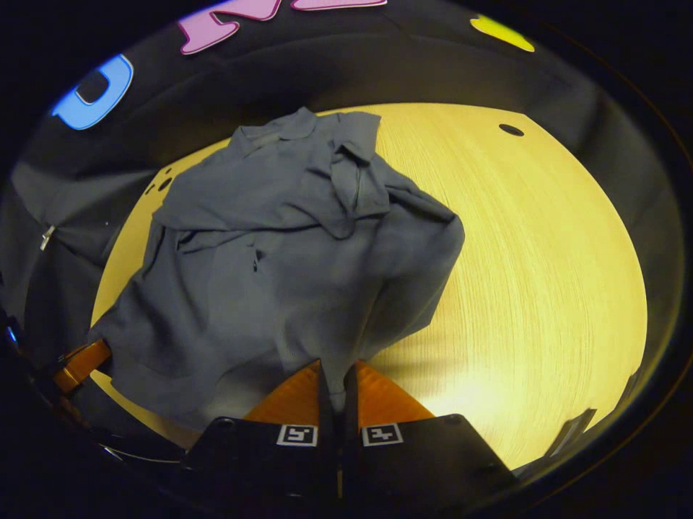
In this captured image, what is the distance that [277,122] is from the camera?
42.3 centimetres

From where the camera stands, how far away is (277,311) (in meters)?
0.204

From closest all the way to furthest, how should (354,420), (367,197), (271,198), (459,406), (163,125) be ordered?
(354,420), (459,406), (367,197), (271,198), (163,125)

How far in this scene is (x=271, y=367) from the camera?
17.8 centimetres

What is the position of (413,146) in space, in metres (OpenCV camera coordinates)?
(0.109, -0.202, 0.317)

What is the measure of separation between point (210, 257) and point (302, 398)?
0.793ft

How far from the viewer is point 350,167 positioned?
10.00 inches

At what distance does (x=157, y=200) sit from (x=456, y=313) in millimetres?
650

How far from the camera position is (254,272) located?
234 mm

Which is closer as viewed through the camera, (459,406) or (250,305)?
(459,406)

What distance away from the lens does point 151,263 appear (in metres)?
0.275

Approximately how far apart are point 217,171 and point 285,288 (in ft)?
1.074

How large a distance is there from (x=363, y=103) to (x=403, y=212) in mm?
384

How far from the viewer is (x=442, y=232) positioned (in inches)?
8.06

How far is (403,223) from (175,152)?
0.668m

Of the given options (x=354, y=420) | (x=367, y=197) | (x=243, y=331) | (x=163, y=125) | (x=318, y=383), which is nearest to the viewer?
(x=354, y=420)

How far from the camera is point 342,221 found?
226 millimetres

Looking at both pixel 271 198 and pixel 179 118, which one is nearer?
pixel 271 198

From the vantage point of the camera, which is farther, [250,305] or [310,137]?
[310,137]

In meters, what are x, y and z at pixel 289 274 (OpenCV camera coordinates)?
(-0.056, 0.016, 0.224)

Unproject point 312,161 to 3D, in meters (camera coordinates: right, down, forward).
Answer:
(-0.042, -0.145, 0.276)

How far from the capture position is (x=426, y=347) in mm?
180

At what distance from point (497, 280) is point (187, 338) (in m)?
0.339
